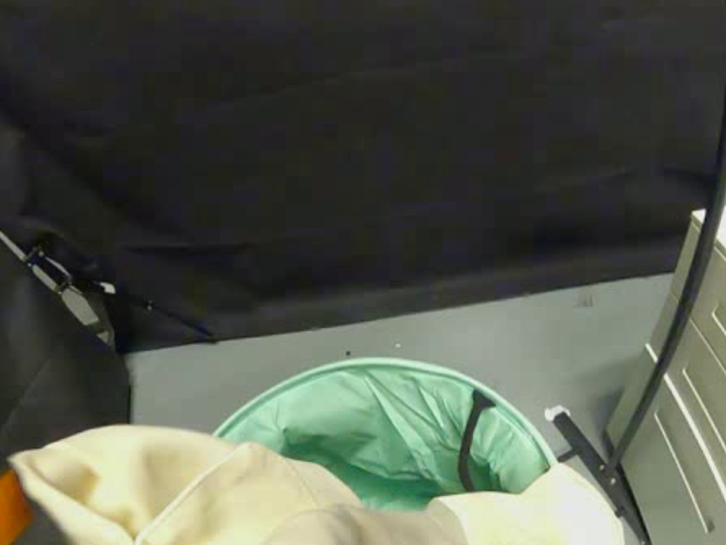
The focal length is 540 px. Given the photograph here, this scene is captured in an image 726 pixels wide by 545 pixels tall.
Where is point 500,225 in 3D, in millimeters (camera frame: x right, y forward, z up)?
(255, 946, 101)

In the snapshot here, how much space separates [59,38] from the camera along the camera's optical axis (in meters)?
0.635

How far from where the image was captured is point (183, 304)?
1018mm

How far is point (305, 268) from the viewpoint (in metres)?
0.983

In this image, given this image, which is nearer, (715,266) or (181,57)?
(715,266)

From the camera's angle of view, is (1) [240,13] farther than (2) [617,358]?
No

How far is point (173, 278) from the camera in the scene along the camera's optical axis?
3.185 feet

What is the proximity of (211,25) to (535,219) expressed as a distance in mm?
670

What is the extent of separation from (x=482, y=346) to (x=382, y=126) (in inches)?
20.05

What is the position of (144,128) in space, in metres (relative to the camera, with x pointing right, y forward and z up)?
(-0.342, 0.761, 0.273)

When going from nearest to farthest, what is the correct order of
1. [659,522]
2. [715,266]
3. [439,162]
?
[715,266] → [659,522] → [439,162]

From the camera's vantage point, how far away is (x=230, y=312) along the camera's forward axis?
3.414 feet

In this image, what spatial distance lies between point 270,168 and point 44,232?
1.468 ft

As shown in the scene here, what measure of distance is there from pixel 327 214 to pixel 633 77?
61.1 cm

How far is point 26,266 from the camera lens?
876 mm

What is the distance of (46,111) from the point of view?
2.336 feet

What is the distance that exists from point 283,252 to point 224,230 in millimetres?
117

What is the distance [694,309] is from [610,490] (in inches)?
16.96

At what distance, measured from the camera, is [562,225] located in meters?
0.955

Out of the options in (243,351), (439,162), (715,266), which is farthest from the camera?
(243,351)

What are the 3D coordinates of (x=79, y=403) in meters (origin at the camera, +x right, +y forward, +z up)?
(-0.583, 0.929, -0.296)

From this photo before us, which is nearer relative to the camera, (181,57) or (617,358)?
(181,57)

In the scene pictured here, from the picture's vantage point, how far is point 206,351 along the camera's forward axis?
1.122 m
